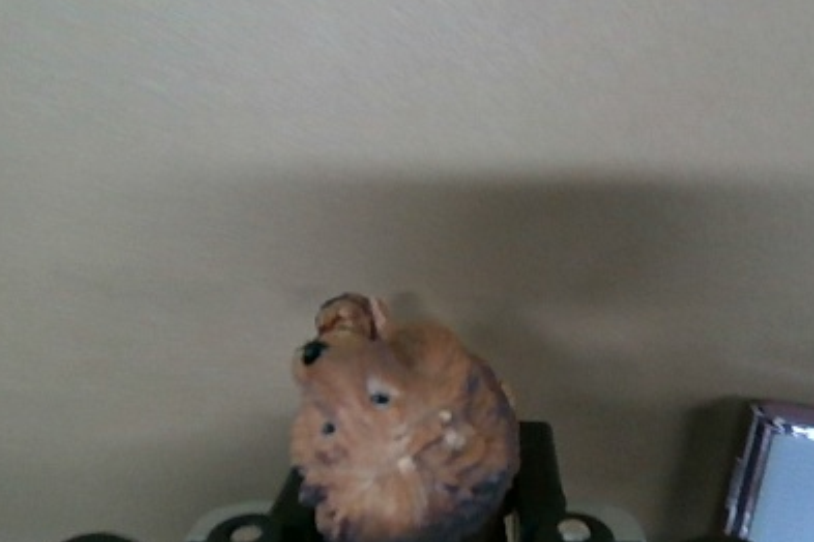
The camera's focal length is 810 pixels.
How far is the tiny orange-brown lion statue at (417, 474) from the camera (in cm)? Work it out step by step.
Actual span ≈ 3.2 cm
Opposite edges: (301, 474), (514, 474)
Span in the image = 514 − 301 = 213 px
Distance from the camera = focal length × actual span ÷ span in the image = 810 × 3.2 ÷ 213 = 12.2 cm
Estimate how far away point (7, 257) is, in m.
0.190
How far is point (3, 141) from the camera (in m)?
0.186
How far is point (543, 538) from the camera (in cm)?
11.6
